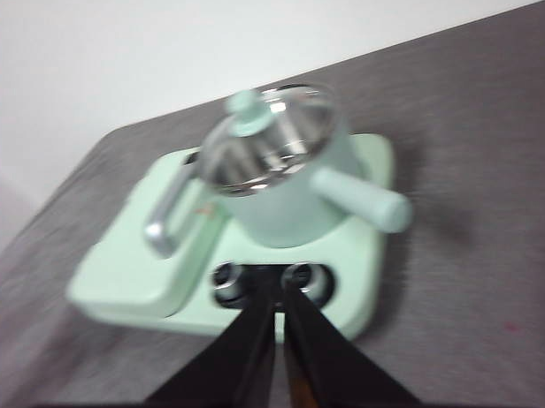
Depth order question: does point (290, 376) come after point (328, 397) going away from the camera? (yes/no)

Yes

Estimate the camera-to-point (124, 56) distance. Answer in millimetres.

Roughly 902 mm

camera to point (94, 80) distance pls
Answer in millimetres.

Roughly 989 mm

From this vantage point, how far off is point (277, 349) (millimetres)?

Roughly 386 mm

